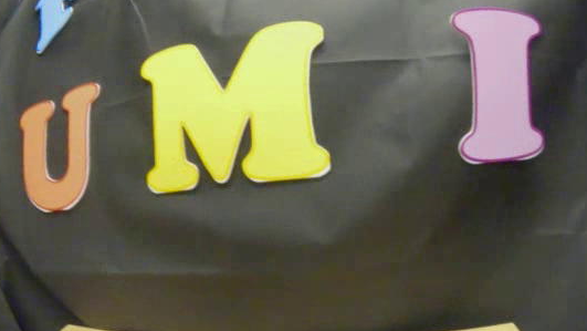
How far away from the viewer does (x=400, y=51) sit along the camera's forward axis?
0.575 metres

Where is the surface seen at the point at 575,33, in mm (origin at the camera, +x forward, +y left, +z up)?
(509, -525, 348)

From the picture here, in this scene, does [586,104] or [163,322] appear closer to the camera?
[586,104]

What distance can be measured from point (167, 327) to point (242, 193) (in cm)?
38.2

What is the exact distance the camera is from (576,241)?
0.522 m

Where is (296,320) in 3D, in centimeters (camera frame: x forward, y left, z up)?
(62.6, 0.9, -33.2)

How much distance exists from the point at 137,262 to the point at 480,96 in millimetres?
742

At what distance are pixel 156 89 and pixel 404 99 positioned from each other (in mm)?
462

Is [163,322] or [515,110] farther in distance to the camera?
[163,322]

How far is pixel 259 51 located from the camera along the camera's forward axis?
61.1 cm

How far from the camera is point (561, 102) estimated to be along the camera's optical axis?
526 millimetres

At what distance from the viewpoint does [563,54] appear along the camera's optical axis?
0.516 m

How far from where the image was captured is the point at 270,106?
0.601m

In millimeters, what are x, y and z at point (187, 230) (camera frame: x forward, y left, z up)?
(635, 204, -126)

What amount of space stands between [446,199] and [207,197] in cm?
42.2

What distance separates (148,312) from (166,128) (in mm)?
422

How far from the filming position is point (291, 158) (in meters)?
0.597

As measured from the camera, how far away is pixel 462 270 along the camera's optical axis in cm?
56.8

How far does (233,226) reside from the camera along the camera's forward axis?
0.618 metres

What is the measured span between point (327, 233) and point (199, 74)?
1.325ft
